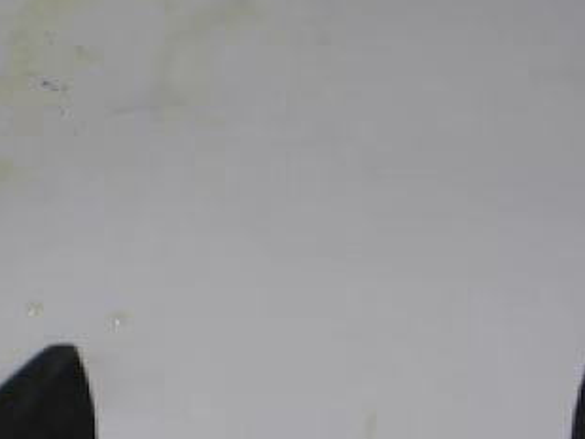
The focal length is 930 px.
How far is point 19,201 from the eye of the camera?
0.40 meters

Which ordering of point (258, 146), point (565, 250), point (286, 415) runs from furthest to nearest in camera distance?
point (258, 146) → point (565, 250) → point (286, 415)

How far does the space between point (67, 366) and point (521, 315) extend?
0.28 m

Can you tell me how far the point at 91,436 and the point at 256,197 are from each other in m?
0.28

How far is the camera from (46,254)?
38.4cm

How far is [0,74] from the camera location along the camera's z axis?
44.9 centimetres

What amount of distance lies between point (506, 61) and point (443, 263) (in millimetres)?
128

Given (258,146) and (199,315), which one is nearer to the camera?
(199,315)

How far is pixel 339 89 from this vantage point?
17.31 inches

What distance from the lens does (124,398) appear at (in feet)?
1.13

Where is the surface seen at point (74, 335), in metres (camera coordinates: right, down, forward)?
(-0.083, 0.044, 0.360)

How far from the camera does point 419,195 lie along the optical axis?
1.311ft

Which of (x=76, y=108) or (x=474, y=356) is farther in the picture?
(x=76, y=108)

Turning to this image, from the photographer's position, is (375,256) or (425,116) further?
(425,116)

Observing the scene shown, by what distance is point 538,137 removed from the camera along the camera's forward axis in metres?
0.42

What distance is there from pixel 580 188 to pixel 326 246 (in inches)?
4.56

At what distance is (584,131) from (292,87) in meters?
0.14

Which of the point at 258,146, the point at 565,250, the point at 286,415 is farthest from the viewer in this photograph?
the point at 258,146

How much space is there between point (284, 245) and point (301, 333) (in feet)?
0.14

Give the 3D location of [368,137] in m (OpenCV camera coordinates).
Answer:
(0.034, -0.038, 0.421)

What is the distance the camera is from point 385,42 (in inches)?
18.11

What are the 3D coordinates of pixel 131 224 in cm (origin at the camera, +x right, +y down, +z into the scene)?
(-6.7, 0.2, 39.3)

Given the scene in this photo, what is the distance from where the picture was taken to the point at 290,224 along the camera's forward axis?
391 millimetres
